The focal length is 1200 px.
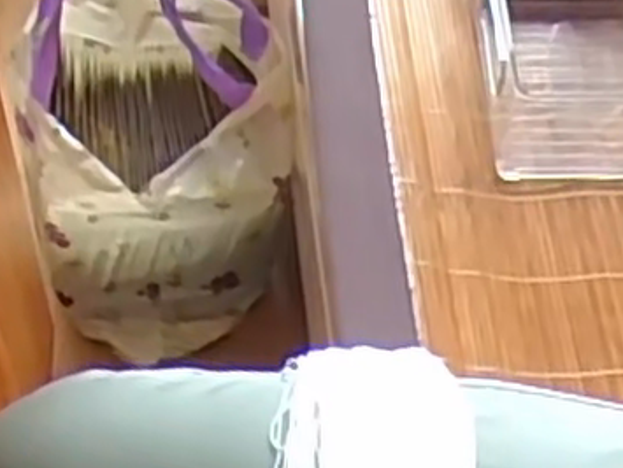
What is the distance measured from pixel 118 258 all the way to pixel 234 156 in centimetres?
13.5

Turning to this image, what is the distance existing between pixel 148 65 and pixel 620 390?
23.90 inches

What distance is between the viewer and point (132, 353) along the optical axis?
3.683 ft

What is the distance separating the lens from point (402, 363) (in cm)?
49.7

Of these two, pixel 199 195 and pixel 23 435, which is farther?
pixel 199 195

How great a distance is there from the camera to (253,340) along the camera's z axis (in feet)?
3.716

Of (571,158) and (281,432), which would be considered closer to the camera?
(281,432)

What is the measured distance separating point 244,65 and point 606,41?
0.374 m

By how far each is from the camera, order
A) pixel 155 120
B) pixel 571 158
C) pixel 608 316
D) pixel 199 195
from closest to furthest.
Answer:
pixel 608 316
pixel 571 158
pixel 199 195
pixel 155 120

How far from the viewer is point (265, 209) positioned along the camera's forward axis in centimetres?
103.0

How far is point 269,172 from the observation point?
3.384 ft

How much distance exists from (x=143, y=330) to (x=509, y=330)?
1.723ft

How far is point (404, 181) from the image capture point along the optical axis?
2.275 feet

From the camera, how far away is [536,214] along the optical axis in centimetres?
71.2

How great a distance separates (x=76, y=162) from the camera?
0.927 metres

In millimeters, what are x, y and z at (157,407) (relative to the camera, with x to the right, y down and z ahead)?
(-62, 70, 480)

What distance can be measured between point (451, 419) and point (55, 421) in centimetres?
16.3

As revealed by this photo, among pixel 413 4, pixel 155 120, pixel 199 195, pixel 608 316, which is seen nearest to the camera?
pixel 608 316

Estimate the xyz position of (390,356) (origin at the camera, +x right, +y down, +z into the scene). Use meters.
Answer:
(0.032, 0.051, 0.498)

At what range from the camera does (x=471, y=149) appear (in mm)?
719

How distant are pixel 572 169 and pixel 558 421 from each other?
0.293 meters

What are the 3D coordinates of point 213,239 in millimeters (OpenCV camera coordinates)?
(-84, 4, 1033)
